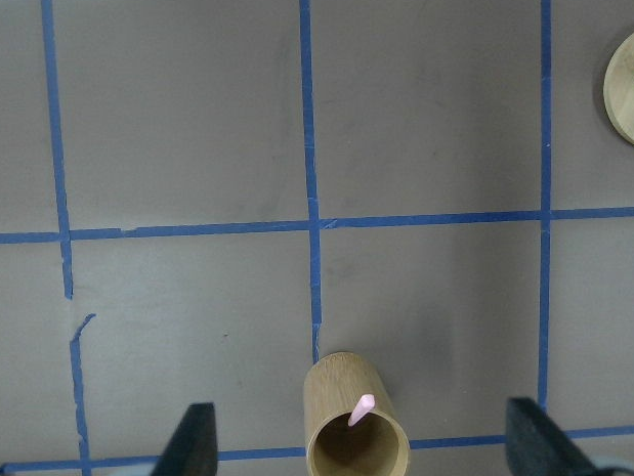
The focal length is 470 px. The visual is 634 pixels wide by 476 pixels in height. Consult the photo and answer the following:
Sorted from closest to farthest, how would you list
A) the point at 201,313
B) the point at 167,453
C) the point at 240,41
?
the point at 167,453, the point at 240,41, the point at 201,313

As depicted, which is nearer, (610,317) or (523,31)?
(523,31)

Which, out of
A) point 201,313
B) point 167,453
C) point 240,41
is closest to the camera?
point 167,453

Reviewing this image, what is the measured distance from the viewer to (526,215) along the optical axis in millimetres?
480

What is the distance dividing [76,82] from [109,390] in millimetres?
309

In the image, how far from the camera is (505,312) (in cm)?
49.1

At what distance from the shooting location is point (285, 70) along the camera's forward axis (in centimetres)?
45.8

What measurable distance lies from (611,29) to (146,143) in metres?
0.473

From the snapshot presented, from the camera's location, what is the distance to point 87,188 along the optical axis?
0.467 metres

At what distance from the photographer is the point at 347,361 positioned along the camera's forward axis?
464 mm

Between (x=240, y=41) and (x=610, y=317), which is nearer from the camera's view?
(x=240, y=41)

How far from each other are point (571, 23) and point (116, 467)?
64.8 centimetres

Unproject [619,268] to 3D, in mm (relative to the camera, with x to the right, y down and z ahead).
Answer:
(317, 32, 489)

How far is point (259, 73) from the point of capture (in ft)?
1.504

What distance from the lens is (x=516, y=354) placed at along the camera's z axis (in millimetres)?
497

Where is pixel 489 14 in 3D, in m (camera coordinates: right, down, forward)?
(0.168, -0.218, 0.456)

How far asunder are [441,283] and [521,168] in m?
0.141

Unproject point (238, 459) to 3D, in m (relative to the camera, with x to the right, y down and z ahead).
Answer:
(-0.083, 0.234, 0.502)

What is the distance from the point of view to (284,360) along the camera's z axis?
0.492 metres

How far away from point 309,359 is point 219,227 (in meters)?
0.164

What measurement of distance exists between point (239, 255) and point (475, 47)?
0.311 metres

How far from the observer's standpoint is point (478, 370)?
0.498 meters
